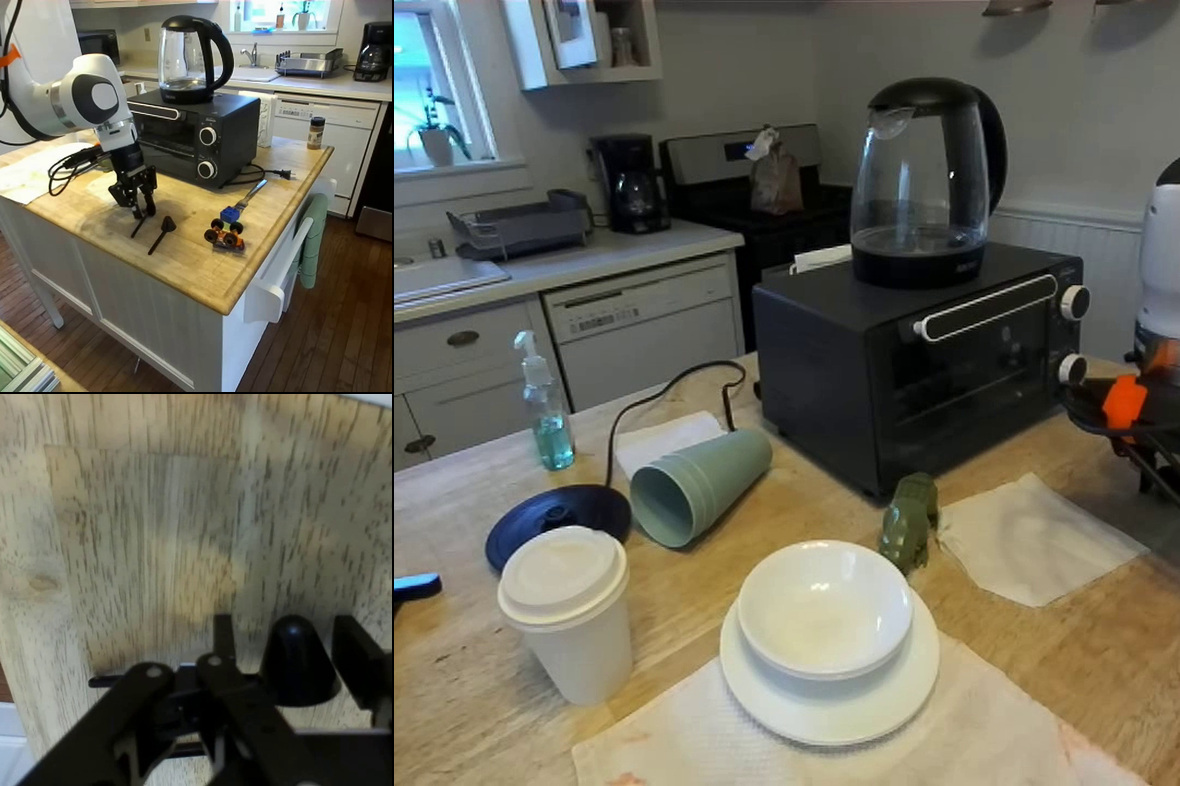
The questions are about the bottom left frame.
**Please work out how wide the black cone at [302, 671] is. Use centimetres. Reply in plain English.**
2.9 cm or so.

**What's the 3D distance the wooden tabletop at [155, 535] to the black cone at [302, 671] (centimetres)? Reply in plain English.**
I get 7.7 cm.

